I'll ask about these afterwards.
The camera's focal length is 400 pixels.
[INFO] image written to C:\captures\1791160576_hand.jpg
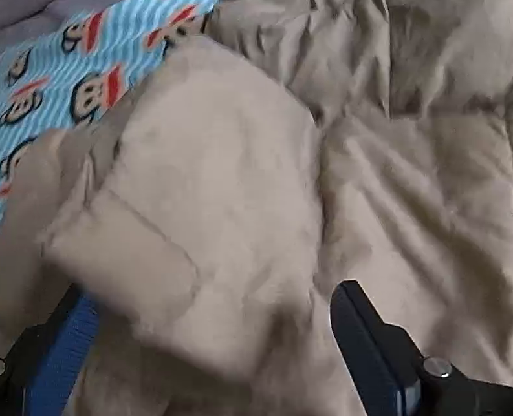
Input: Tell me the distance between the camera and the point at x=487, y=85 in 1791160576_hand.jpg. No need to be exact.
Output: 0.18 m
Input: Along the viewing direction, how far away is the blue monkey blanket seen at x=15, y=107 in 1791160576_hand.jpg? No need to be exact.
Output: 0.40 m
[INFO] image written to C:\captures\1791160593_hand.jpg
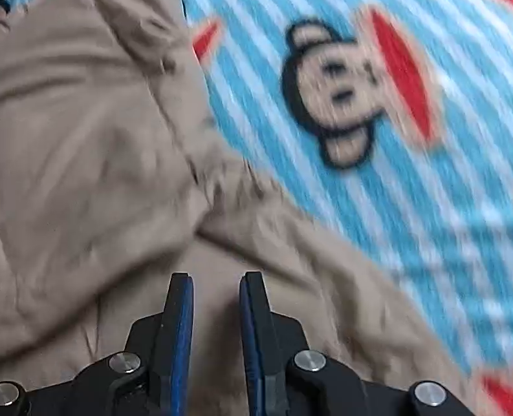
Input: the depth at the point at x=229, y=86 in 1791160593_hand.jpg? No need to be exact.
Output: 0.19 m
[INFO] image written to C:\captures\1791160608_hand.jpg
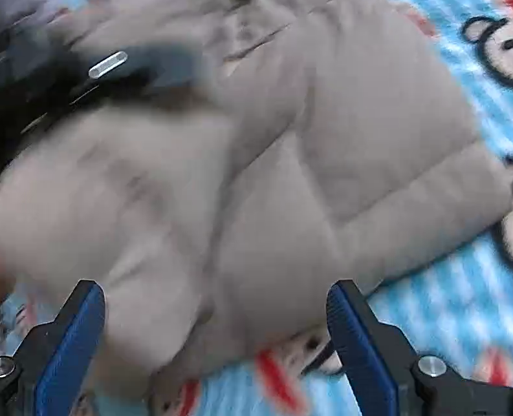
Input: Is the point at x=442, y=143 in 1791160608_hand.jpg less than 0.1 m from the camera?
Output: no
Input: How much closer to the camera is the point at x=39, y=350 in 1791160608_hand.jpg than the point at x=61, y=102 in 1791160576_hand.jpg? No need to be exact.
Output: 0.29 m
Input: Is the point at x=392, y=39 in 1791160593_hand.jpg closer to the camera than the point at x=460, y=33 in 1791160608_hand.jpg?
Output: yes
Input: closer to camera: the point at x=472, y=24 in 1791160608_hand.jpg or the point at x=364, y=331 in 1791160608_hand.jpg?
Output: the point at x=364, y=331 in 1791160608_hand.jpg
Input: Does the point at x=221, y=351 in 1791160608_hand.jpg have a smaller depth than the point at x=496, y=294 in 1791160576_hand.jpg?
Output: no
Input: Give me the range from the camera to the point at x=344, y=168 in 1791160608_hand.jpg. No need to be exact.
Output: 0.19 m
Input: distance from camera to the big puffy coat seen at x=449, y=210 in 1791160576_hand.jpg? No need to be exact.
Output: 0.18 m
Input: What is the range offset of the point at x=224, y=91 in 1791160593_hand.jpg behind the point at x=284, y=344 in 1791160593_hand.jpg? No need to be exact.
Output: 0.10 m
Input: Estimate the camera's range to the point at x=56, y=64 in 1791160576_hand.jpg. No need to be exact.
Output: 0.41 m
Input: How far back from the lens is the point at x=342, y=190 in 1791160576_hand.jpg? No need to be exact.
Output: 0.18 m
